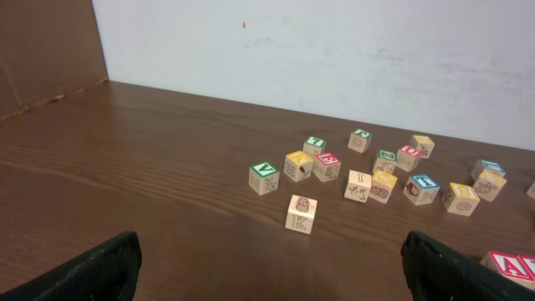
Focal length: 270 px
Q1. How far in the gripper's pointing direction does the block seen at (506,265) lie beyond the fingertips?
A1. about 12 centimeters

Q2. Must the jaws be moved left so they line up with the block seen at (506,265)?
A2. no

